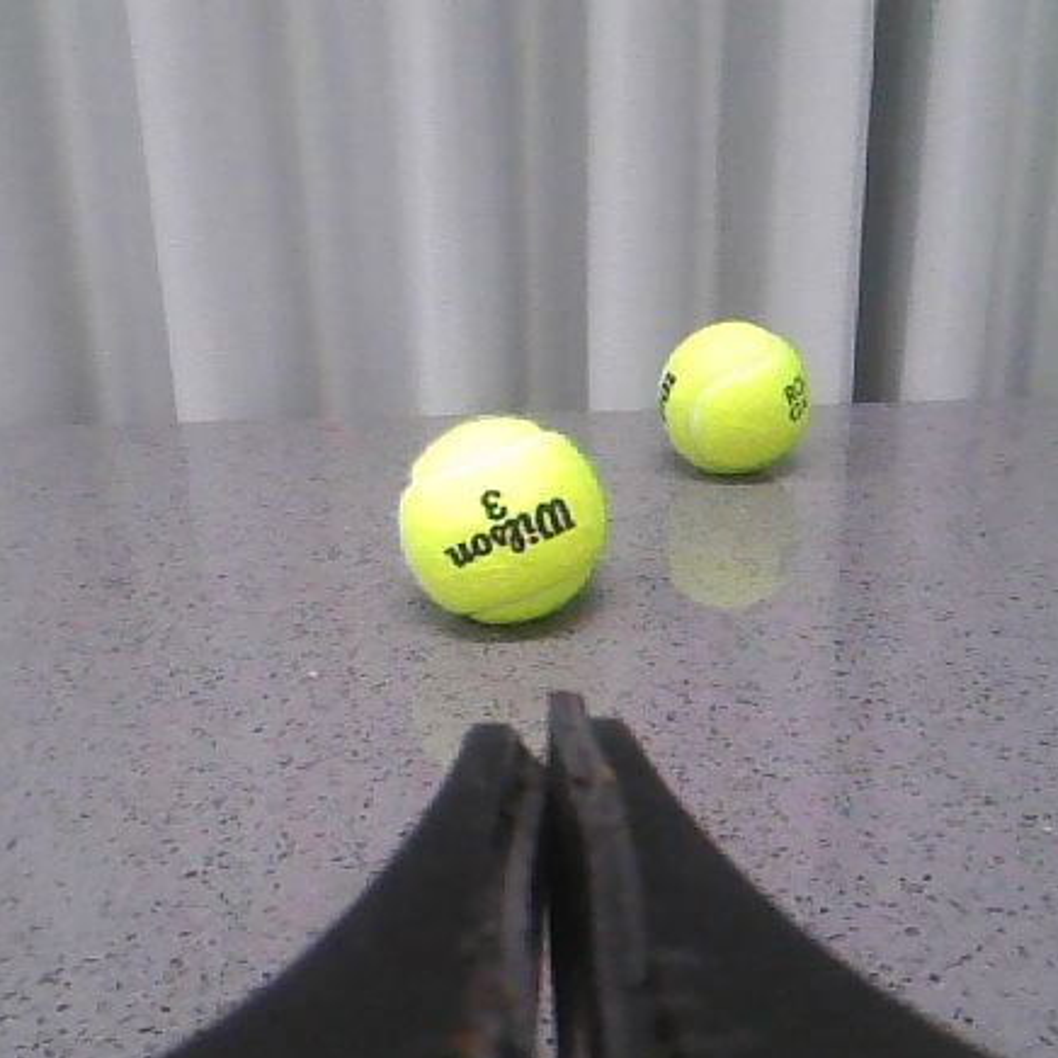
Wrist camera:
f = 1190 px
What's the actual width across the tennis ball near [503, 510], in cm?
around 6.6 cm

Camera distance of the tennis ball near [503, 510], in cm?
around 36.5 cm

